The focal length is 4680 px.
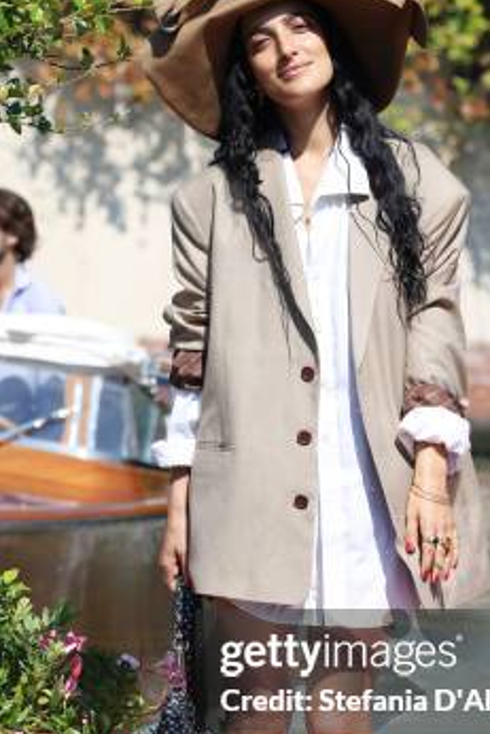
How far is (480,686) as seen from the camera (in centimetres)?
917

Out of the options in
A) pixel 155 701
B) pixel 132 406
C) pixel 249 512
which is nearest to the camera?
pixel 249 512

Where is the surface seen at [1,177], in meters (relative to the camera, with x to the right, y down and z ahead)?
(-1.76, -1.37, 33.86)

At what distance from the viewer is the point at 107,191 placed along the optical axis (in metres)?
34.2

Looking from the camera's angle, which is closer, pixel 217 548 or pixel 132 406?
pixel 217 548

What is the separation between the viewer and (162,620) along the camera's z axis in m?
17.7

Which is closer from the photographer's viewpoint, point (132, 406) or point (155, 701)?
point (155, 701)

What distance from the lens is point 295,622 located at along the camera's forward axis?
7400mm

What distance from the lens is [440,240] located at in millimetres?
7598

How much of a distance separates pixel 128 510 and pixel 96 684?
8866mm

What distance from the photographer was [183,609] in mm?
7646

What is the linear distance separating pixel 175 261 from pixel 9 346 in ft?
35.2

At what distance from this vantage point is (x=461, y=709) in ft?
36.4

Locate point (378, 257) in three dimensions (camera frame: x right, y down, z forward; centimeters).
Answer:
(21, -17, 750)

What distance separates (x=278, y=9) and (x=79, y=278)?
2647 cm

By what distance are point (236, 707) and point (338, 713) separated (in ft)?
0.53

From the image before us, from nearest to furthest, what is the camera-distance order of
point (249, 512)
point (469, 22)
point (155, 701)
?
point (249, 512) → point (155, 701) → point (469, 22)

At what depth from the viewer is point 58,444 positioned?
1867 centimetres

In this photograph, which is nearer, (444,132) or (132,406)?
(132,406)

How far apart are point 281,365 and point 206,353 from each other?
20 cm

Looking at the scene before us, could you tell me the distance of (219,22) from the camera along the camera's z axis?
7.63m

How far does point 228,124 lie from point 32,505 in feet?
31.8

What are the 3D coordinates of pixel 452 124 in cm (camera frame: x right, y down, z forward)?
(158, -184, 3554)
